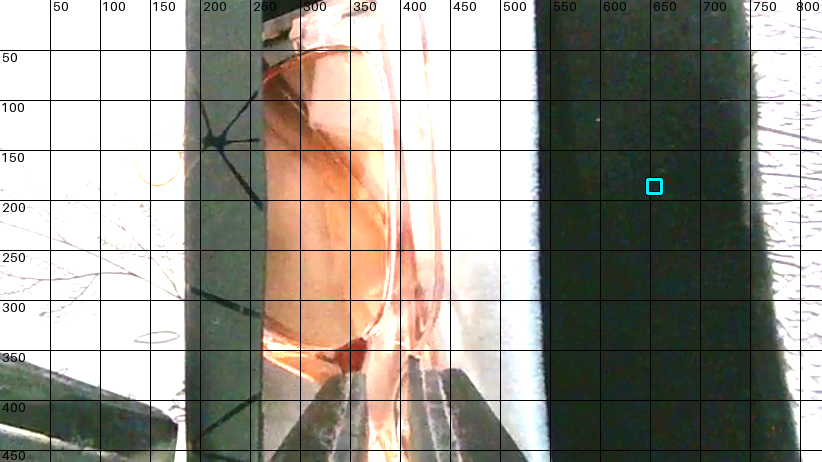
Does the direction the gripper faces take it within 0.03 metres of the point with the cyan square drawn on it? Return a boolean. false
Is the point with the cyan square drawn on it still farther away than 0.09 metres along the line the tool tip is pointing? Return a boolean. false
